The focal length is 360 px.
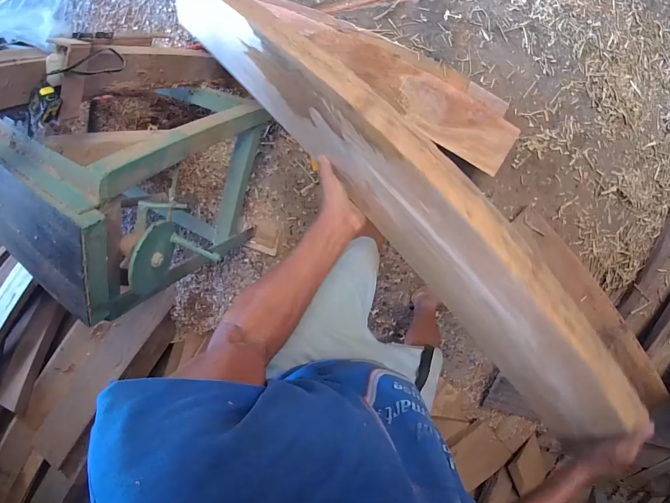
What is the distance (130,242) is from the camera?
0.555 metres

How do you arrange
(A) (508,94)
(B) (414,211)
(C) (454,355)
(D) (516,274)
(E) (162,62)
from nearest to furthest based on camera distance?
(D) (516,274) < (B) (414,211) < (E) (162,62) < (A) (508,94) < (C) (454,355)

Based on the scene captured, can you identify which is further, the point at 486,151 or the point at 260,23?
the point at 486,151

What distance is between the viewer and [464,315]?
49.3cm

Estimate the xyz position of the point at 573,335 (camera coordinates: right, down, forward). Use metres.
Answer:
(0.286, 0.104, 0.353)

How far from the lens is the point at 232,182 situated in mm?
954

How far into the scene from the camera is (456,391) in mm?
1369

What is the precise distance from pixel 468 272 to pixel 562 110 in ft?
2.592

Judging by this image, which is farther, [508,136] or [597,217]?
[597,217]

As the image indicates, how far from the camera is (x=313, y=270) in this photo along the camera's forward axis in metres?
0.460

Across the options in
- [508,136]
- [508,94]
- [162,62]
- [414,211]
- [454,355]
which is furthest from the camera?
[454,355]

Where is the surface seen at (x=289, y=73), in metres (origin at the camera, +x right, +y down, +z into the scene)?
(-0.071, -0.278, 0.507)

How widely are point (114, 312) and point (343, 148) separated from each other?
20.04 inches

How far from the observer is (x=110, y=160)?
0.476 metres

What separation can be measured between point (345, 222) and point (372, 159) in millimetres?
97

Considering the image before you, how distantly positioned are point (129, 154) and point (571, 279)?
1.160m

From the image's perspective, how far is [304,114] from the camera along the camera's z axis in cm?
54.1

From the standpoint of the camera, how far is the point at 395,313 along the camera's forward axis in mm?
1321

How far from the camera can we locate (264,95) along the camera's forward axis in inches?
23.60

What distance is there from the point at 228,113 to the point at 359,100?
0.423m

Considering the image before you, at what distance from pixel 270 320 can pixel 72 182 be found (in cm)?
41.0

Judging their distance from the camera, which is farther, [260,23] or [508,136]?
[508,136]

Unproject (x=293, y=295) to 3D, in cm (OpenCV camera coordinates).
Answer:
(-5.0, 5.3, 43.1)
